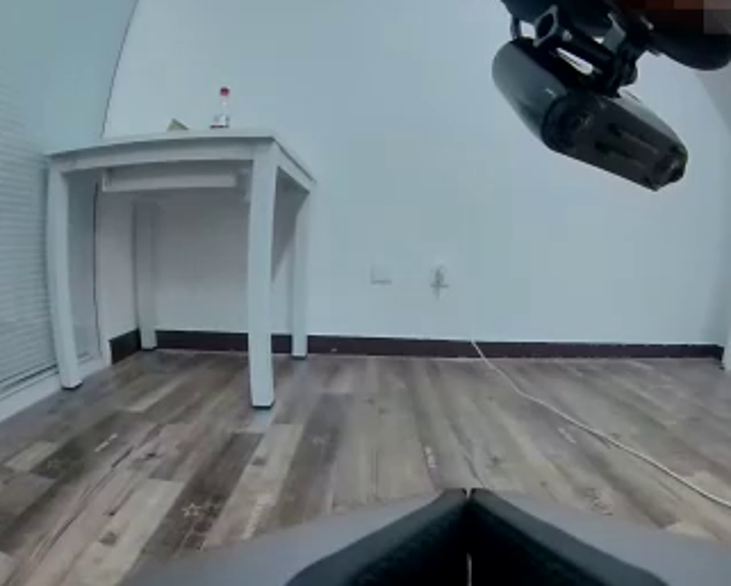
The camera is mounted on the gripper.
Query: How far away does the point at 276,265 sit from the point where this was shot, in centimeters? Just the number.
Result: 149.7
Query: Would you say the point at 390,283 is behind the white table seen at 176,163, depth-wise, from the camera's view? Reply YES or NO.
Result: YES
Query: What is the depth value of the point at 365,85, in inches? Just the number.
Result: 54.9
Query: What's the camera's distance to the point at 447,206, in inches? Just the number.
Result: 56.7
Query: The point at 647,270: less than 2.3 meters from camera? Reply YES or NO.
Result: YES
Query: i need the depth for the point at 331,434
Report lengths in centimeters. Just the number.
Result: 84.2
